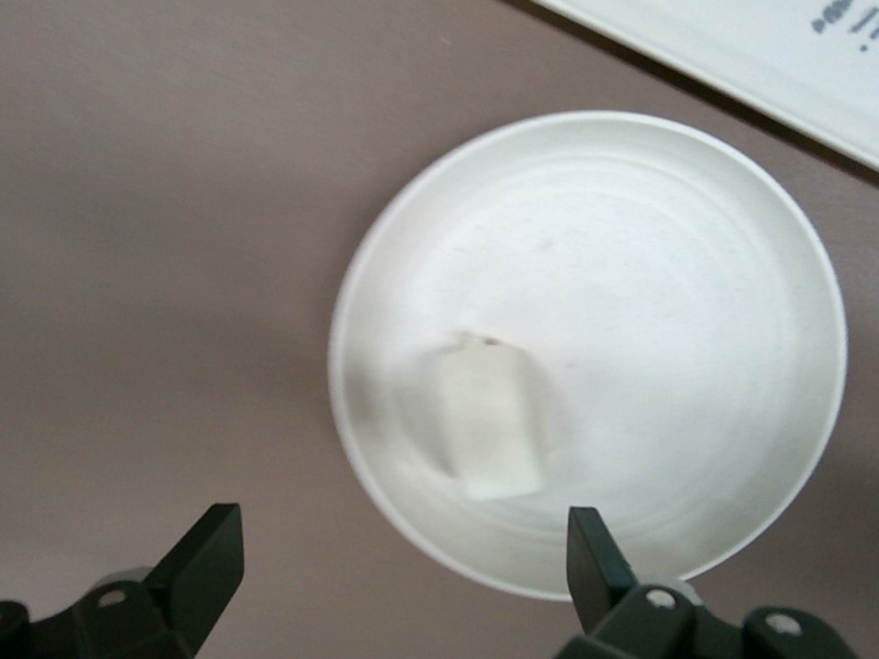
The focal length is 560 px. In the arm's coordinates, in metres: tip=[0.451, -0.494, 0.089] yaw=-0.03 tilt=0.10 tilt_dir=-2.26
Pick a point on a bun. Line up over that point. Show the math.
Bun: at (486, 425)
Spot straight below the gripper: (427, 439)
Gap right in the picture ≈ 0.026 m
Gap up in the picture ≈ 0.006 m
Picture right, in the arm's axes = (cos(yaw), sin(yaw)) = (cos(-0.03), sin(-0.03)) = (1.000, -0.030)
Picture up, in the arm's axes = (-sin(yaw), cos(yaw)) = (0.030, 1.000)
Move = gap right × picture right + gap up × picture up = 0.026 × (1.000, -0.030) + 0.006 × (0.030, 1.000) = (0.026, 0.005) m
Target = tip + move = (0.451, -0.494) + (0.026, 0.005) = (0.477, -0.489) m
Distance to move = √(0.026² + 0.005²) = 0.026 m
Lined up already (within 0.02 m)? 0.026 ≥ 0.02, so no
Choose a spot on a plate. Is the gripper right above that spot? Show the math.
Plate: at (668, 338)
Spot straight below the gripper: (427, 439)
Gap right in the picture ≈ 0.103 m
Gap up in the picture ≈ 0.042 m
Picture right, in the arm's axes = (cos(yaw), sin(yaw)) = (cos(-0.03), sin(-0.03)) = (1.000, -0.030)
Picture up, in the arm's axes = (-sin(yaw), cos(yaw)) = (0.030, 1.000)
Move = gap right × picture right + gap up × picture up = 0.103 × (1.000, -0.030) + 0.042 × (0.030, 1.000) = (0.104, 0.039) m
Target = tip + move = (0.451, -0.494) + (0.104, 0.039) = (0.555, -0.455) m
Distance to move = √(0.104² + 0.039²) = 0.111 m
Lined up (within 0.02 m)? 0.111 ≥ 0.02, so no
